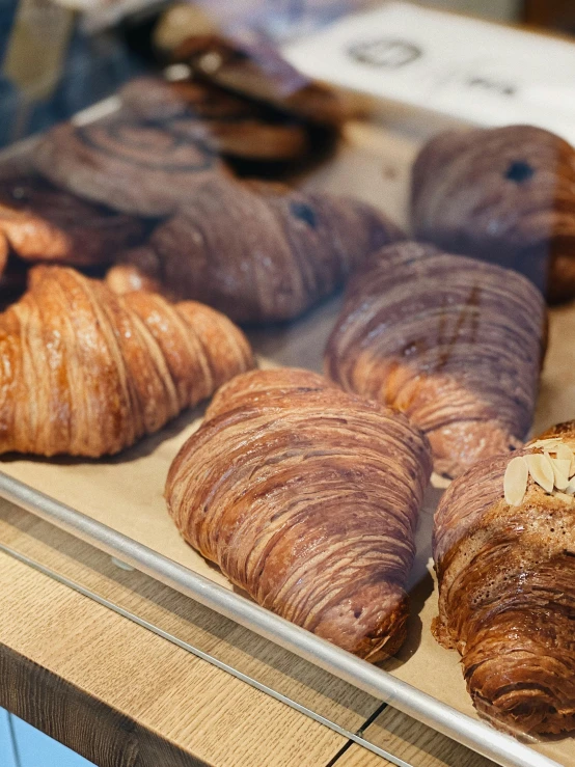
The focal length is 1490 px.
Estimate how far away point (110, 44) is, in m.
0.882
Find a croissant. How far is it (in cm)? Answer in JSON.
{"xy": [256, 249], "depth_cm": 81.0}
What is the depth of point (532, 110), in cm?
68.8
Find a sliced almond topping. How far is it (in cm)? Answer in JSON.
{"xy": [516, 481], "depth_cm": 55.4}
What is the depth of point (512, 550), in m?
0.539
